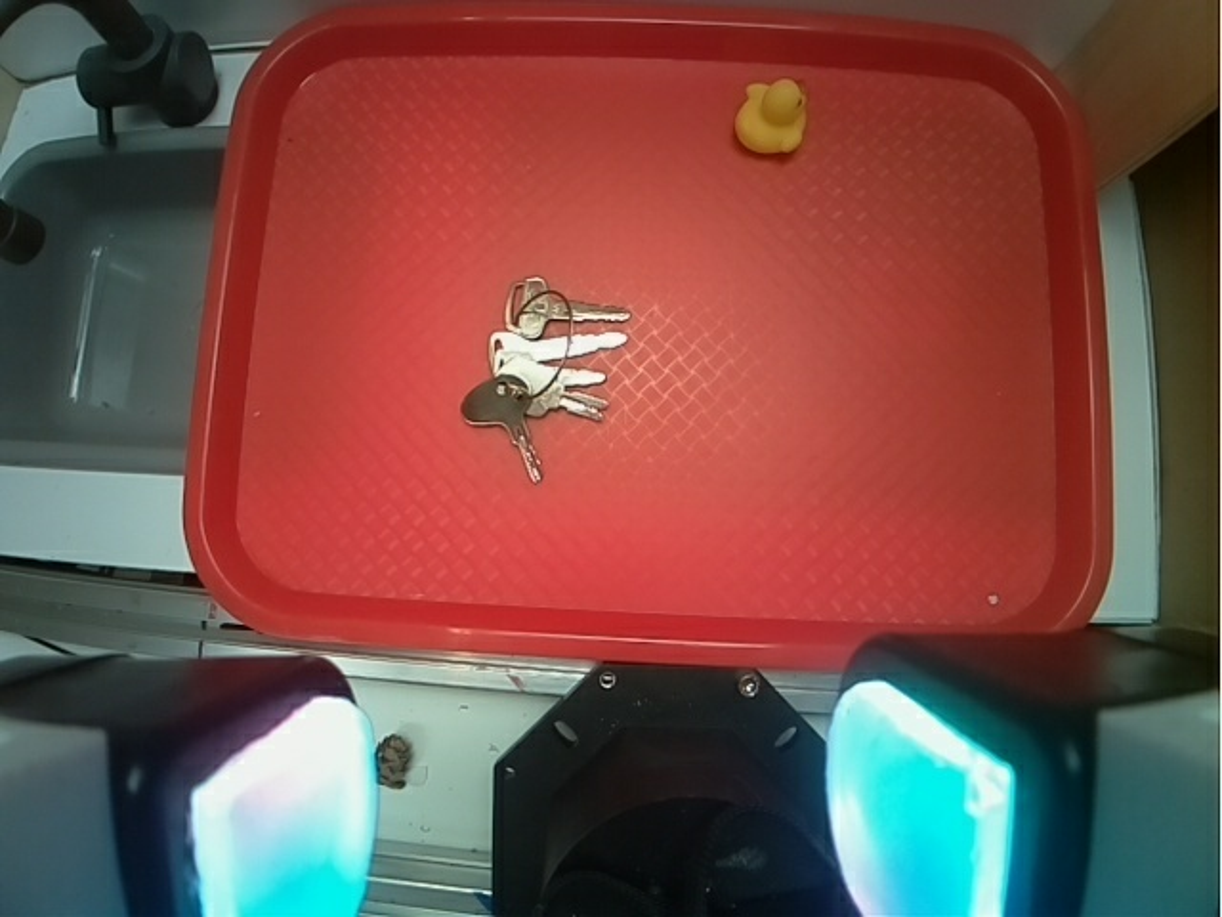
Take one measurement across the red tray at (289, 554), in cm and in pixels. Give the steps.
Actual size ≈ 41.3 cm
Opposite edges: (205, 314), (1102, 356)
Size in pixels = sqrt((1102 - 205)^2 + (356 - 314)^2) = 898 px
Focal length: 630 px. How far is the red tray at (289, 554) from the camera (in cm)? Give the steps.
Depth = focal length * actual size / size in pixels = 630 * 41.3 / 898 = 29.0 cm
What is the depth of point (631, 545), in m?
0.280
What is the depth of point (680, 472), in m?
0.282
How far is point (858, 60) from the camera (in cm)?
29.2
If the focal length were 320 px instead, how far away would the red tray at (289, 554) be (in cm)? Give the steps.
Depth = focal length * actual size / size in pixels = 320 * 41.3 / 898 = 14.7 cm
